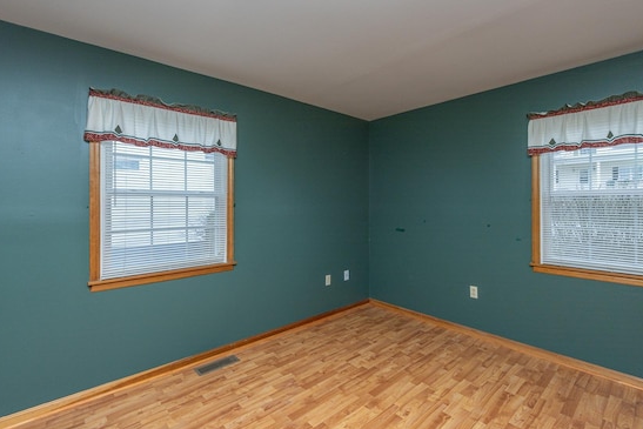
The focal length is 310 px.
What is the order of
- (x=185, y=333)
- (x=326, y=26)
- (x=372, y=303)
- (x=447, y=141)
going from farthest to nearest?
(x=372, y=303) > (x=447, y=141) > (x=185, y=333) > (x=326, y=26)

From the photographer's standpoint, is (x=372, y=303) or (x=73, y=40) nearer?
(x=73, y=40)

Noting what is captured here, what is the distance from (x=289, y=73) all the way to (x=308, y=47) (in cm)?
46

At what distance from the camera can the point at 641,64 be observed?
2.08m

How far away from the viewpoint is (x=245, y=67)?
2.49 m

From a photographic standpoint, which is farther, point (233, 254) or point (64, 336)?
point (233, 254)

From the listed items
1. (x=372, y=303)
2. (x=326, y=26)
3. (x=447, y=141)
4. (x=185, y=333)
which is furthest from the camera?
(x=372, y=303)

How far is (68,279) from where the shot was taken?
6.82 ft

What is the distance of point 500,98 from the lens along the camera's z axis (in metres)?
2.80

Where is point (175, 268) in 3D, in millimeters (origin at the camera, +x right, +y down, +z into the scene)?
(-1168, 436, 2516)

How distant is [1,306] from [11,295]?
2.7 inches

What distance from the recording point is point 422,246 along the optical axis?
3.44 meters

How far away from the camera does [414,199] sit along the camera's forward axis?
3.51 m

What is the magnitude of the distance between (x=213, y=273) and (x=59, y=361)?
43.0 inches

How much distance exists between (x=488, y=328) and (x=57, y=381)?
3.41 m

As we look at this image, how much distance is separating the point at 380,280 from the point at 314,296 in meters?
0.95

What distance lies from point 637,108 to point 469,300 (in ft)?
6.59

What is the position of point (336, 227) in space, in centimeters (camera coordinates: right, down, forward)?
(19, 16, 366)

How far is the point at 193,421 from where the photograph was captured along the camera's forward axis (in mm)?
1880

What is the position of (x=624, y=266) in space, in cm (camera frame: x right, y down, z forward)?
(224, 38, 219)

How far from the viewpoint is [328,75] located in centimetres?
263

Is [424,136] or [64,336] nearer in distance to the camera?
[64,336]

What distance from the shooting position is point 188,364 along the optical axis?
2539mm
